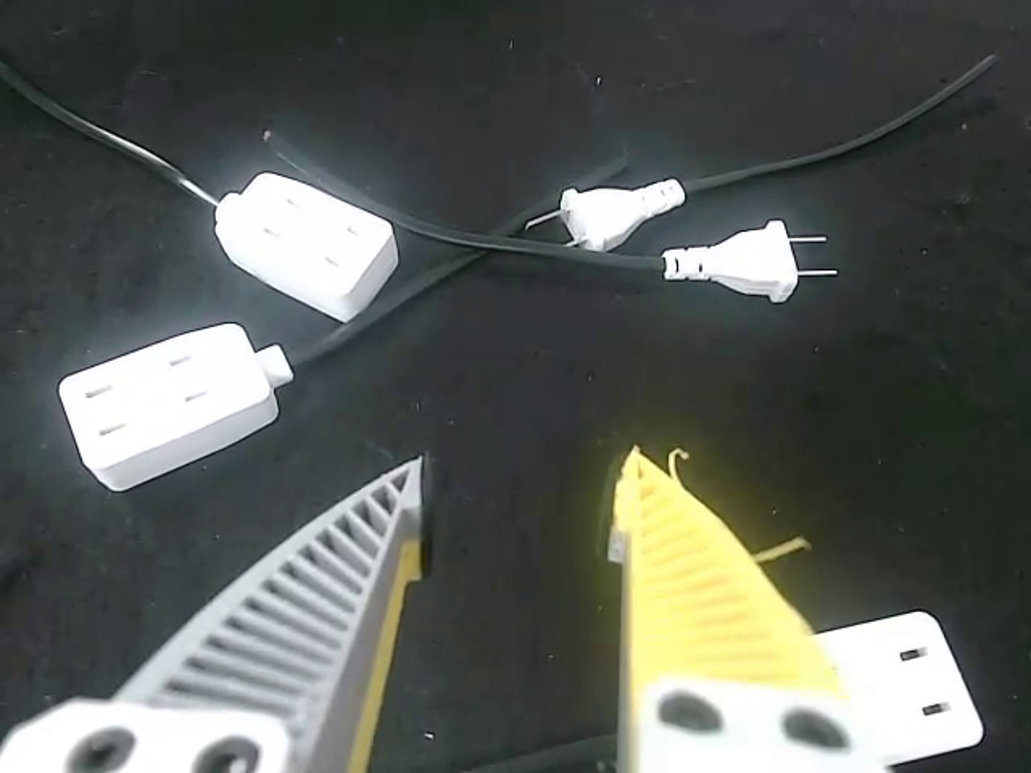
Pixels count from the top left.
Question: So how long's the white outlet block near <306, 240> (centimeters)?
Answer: About 5.7 centimetres

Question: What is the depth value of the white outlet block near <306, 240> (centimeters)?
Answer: About 21.5 centimetres

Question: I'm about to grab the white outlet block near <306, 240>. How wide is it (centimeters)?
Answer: About 3.2 centimetres

